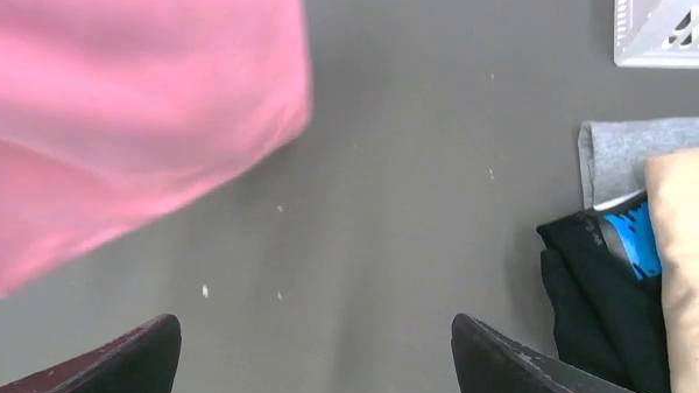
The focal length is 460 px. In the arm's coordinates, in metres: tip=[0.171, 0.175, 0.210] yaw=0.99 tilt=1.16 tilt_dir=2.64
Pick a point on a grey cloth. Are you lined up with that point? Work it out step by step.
Grey cloth: at (614, 148)
Going straight down, the gripper lands at: (365, 364)
Offset right in the image ≈ 0.182 m
Offset up in the image ≈ 0.144 m
Image right, in the arm's axes = (cos(yaw), sin(yaw)) = (cos(0.99), sin(0.99)) = (0.549, 0.836)
Image up, in the arm's axes = (-sin(yaw), cos(yaw)) = (-0.836, 0.549)
Move = offset right · image right + offset up · image up = 0.182 · (0.549, 0.836) + 0.144 · (-0.836, 0.549) = (-0.020, 0.231) m
Target = tip + move = (0.171, 0.175) + (-0.020, 0.231) = (0.151, 0.406) m
Length of the move = √((-0.020)² + 0.231²) = 0.232 m
Lined up (within 0.02 m)? 0.232 ≥ 0.02, so no
